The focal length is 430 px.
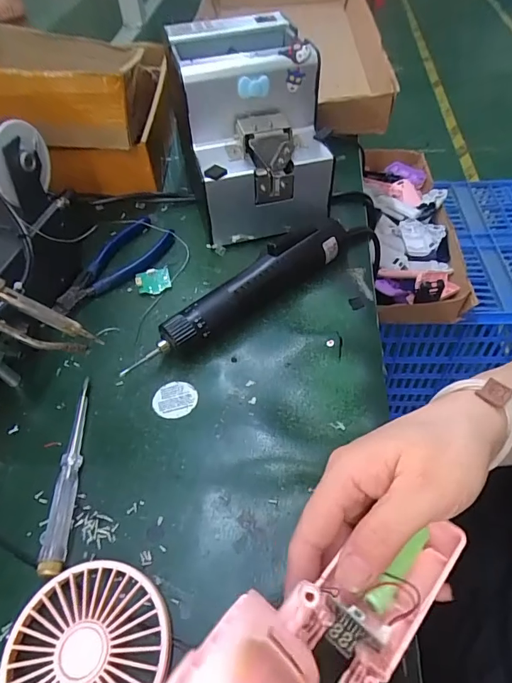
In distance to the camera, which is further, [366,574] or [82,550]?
[82,550]

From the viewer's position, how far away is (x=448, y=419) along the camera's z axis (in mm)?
236

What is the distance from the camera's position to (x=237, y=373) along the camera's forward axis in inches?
13.87

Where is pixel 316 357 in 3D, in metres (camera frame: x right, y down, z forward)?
(0.050, 0.013, 0.358)

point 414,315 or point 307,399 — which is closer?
point 307,399

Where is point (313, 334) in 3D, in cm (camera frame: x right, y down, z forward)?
(4.9, -0.6, 36.8)

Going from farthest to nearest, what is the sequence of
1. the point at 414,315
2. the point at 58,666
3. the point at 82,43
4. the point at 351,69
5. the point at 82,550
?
the point at 351,69 > the point at 414,315 > the point at 82,43 > the point at 82,550 > the point at 58,666

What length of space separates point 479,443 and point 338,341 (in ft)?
0.500

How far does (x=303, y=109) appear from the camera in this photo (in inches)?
15.98

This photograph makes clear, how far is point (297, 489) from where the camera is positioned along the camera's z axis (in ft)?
0.961

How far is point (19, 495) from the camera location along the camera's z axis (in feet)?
0.976

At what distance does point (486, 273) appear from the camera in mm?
865

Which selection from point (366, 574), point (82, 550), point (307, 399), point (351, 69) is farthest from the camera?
point (351, 69)

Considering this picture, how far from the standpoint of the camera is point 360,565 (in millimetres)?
207

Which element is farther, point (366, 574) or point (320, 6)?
point (320, 6)

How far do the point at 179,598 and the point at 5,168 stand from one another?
32.8cm

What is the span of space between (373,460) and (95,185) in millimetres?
403

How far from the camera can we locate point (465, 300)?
29.60 inches

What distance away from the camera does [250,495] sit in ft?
0.956

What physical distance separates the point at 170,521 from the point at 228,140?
0.332 meters

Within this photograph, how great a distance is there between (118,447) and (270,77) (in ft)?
1.098

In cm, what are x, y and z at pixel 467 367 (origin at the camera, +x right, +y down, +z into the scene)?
(44.3, 5.5, 90.9)

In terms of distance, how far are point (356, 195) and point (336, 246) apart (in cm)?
11.8
